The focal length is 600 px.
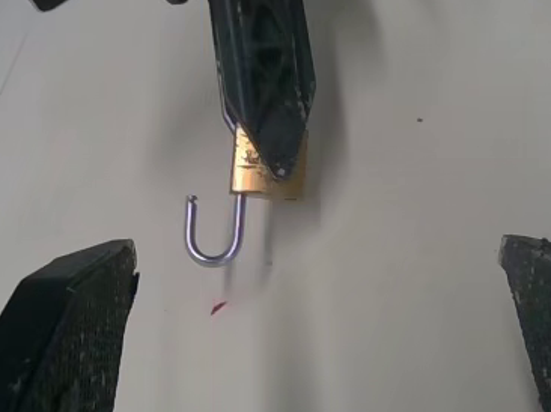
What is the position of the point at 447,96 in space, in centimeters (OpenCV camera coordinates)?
(5.8, -3.7, 20.1)

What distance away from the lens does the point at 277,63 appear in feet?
0.58

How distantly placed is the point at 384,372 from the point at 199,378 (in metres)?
0.06

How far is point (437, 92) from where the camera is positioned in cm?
20.5

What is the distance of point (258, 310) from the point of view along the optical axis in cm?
19.4

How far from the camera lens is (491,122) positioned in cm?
18.6

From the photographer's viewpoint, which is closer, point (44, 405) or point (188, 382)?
point (44, 405)

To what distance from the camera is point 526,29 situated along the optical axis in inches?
7.89

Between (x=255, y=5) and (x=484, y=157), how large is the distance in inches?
3.27

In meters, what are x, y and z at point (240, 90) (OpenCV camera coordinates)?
(-0.010, -0.034, 0.176)

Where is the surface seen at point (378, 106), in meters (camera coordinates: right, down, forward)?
(0.037, -0.036, 0.215)

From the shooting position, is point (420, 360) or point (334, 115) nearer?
point (420, 360)

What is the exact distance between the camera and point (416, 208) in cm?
18.3

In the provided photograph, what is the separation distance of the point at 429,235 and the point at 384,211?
1.8 cm

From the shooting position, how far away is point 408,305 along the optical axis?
16.6cm

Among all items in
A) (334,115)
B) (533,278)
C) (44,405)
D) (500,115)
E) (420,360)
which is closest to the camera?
(44,405)

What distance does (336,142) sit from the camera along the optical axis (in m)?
0.22

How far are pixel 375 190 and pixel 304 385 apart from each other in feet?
0.22

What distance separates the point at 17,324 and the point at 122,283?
0.03 meters

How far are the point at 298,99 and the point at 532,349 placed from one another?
0.354 feet

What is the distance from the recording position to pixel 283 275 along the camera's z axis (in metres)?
0.20

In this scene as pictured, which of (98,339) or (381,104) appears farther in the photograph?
(381,104)

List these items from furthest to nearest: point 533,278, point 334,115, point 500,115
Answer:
point 334,115
point 500,115
point 533,278
